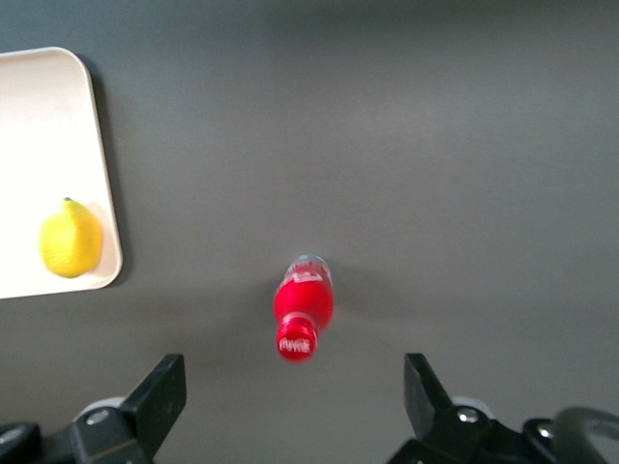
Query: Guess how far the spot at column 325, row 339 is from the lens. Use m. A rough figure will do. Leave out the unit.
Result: 0.42
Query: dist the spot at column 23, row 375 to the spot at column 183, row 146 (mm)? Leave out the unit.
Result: 331
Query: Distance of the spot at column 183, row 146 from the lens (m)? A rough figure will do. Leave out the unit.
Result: 0.40
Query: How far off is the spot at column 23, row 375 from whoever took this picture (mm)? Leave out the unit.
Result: 435
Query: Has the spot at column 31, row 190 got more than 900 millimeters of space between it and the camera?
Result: no
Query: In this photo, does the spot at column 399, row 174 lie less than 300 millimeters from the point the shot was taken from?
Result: no
